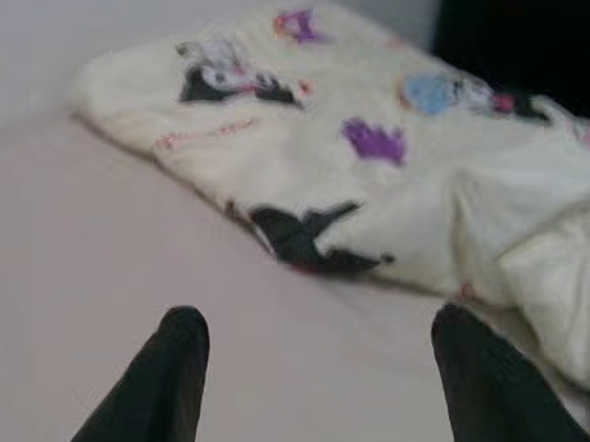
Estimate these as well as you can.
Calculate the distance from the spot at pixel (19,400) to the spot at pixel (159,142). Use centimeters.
38.0 cm
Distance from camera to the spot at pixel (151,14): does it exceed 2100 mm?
nope
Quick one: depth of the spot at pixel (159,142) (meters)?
0.723 m
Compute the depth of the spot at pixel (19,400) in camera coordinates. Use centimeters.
46.8 cm
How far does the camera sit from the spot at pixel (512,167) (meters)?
0.526 m
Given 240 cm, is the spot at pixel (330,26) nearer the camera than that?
yep
